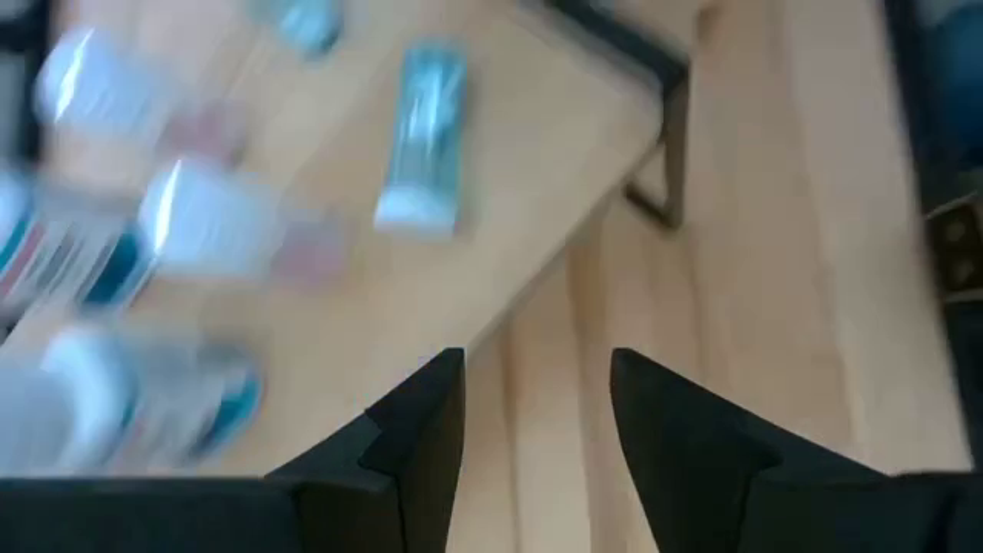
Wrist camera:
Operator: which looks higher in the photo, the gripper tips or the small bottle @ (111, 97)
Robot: The small bottle @ (111, 97) is higher in the photo.
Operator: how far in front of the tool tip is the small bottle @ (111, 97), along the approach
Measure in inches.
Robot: About 3.4 in, forward only.
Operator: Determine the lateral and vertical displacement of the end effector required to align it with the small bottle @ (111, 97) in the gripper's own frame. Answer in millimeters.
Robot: It's 145 mm to the left and 57 mm up in the gripper's frame.
